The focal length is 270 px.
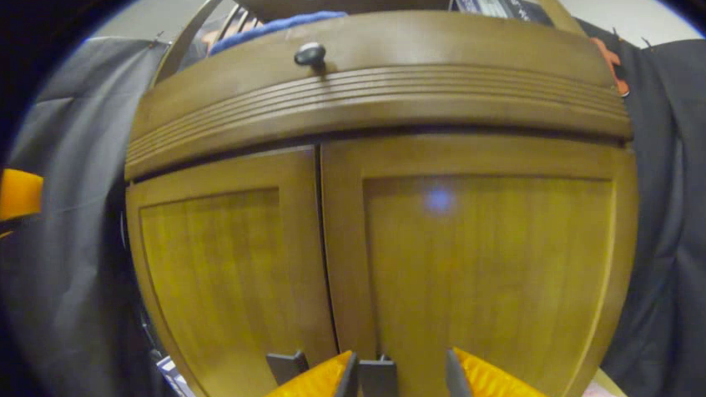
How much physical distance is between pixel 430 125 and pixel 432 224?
0.264 feet

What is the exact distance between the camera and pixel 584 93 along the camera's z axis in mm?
146

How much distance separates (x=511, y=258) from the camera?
0.533 feet

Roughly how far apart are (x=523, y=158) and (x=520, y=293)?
0.115m

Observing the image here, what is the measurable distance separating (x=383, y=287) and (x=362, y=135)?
0.126m

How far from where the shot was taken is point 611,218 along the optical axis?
0.140 metres

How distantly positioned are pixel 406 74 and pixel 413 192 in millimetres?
103

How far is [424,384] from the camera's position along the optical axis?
0.582 feet

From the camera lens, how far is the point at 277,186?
0.200 meters

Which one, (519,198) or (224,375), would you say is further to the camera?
(224,375)

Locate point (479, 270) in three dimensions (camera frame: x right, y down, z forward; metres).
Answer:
(0.090, 0.057, 0.168)

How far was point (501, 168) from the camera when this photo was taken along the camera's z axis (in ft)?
0.536

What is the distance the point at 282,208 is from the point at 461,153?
0.136 meters

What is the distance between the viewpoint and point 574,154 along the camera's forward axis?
149 millimetres

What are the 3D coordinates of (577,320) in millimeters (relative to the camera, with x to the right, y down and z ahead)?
(190, 111, 145)

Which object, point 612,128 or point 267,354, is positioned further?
point 267,354

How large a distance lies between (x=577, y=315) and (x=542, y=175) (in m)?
0.141

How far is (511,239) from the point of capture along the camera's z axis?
163 mm

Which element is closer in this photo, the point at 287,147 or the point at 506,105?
the point at 506,105

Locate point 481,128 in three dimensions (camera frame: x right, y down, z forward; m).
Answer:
(0.089, -0.061, 0.171)

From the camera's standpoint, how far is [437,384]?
6.88 inches
